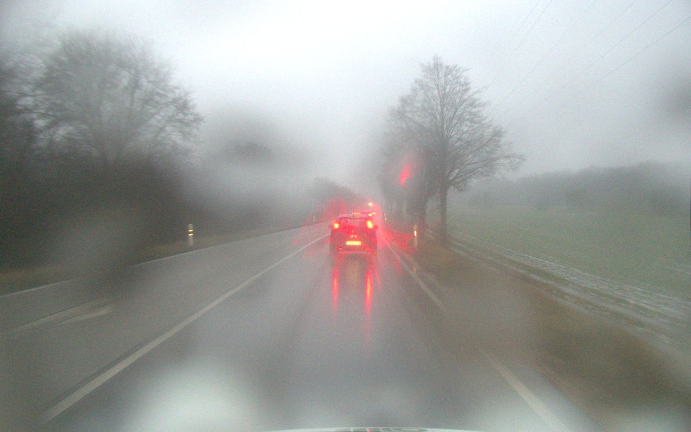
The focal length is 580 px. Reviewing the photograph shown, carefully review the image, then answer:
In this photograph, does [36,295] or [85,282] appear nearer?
[36,295]

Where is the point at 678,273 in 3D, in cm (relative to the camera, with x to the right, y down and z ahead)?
(2192, 386, 3889)

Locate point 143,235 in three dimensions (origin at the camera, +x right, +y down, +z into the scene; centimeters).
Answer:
(-1024, 110, 2868)

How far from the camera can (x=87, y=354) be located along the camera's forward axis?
616cm

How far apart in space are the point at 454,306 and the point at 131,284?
21.5ft

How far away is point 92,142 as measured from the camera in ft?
92.4

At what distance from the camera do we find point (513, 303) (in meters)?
9.67

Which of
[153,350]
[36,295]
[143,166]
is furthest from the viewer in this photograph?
[143,166]

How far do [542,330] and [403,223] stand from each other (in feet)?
53.0

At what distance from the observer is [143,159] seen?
1149 inches

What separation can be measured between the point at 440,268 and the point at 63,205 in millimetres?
14671

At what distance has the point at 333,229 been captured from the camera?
19.1 metres

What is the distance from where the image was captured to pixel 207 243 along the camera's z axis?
24.1 metres

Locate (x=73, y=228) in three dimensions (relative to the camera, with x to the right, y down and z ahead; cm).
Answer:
(-1017, 55, 2128)

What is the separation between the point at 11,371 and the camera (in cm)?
553

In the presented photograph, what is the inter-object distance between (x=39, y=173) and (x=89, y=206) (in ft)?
9.32

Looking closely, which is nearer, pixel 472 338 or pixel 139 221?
pixel 472 338

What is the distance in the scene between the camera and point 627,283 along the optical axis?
33647 millimetres

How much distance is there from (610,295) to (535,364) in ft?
77.1

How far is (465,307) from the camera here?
9736mm

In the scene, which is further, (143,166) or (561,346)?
(143,166)

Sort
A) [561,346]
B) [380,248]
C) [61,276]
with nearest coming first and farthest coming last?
[561,346], [61,276], [380,248]

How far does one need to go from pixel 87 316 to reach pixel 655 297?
27202 millimetres
